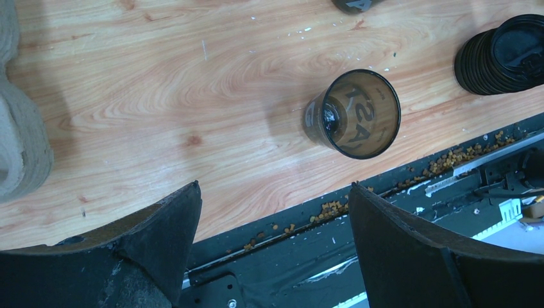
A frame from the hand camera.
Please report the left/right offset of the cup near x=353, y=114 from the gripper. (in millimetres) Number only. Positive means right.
+97
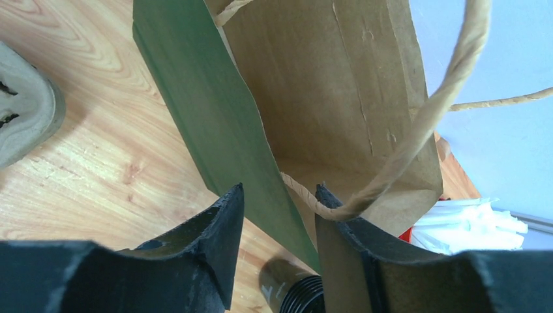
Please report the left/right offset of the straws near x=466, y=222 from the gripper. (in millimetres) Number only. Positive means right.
+215
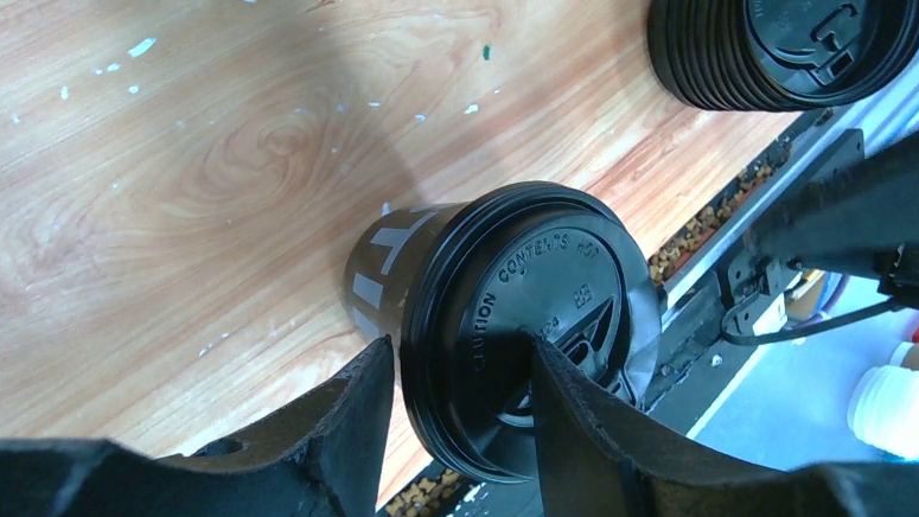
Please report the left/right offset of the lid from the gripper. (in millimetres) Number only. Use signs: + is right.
+13
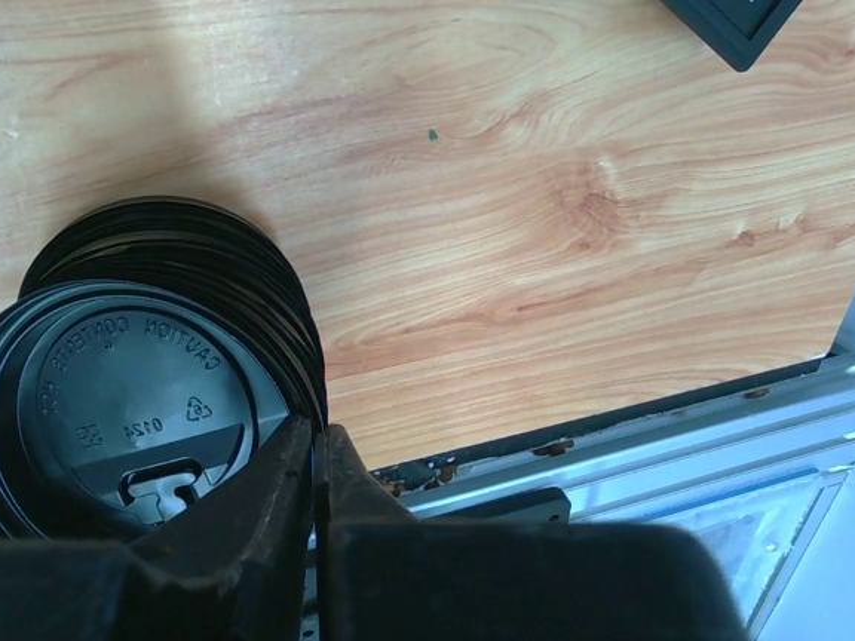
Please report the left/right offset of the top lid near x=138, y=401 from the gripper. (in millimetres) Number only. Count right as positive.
-44
